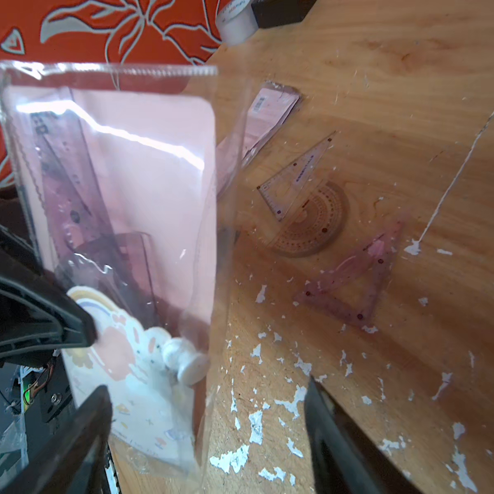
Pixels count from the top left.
In this image, would the ruler seen at <66, 180> be right or left of the pouch seen at <157, 171>? Left
Considering only up and down in the image, which one takes the gripper away from the pouch seen at <157, 171>? Down
